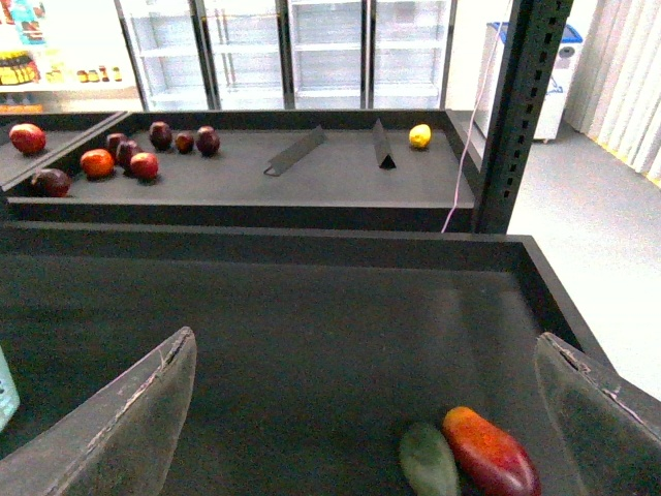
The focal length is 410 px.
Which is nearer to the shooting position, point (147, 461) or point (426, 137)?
point (147, 461)

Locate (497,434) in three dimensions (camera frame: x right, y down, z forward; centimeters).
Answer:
(18.5, 20.1, 45.3)

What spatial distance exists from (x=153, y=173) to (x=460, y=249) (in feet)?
2.867

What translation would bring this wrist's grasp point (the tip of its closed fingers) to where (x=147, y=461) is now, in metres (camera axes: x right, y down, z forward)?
(-0.043, 0.017, -0.022)

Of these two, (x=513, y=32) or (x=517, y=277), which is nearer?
(x=513, y=32)

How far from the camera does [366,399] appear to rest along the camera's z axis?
0.558 meters

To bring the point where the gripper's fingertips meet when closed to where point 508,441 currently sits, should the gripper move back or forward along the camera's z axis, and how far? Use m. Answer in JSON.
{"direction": "forward", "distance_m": 0.345}

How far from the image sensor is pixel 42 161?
1.156 metres

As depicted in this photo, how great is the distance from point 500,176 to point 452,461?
49.1cm

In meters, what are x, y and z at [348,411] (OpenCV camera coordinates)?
(0.024, 0.209, 0.541)

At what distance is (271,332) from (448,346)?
28.2cm

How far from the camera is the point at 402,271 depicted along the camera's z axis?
0.800 meters

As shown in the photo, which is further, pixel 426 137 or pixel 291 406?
pixel 426 137

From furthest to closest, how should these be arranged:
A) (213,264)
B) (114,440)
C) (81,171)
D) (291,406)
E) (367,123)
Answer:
(367,123), (81,171), (213,264), (291,406), (114,440)

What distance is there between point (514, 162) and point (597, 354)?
338 millimetres

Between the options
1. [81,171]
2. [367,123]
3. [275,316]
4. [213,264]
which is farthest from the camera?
[367,123]

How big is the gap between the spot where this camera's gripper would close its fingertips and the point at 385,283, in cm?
67.7

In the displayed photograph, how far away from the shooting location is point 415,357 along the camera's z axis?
62.0 cm

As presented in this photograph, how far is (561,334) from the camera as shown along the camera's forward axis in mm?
600

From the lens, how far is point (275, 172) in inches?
46.79

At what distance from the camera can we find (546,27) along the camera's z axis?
58.5 cm

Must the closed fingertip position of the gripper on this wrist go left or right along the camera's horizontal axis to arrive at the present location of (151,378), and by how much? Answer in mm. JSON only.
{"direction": "left", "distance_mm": 42}

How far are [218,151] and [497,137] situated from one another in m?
0.924

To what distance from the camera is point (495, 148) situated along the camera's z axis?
0.725 m

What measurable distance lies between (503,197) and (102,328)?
0.731 metres

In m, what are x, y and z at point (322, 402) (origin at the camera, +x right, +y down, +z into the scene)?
(-0.011, 0.202, 0.555)

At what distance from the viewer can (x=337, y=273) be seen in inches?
31.47
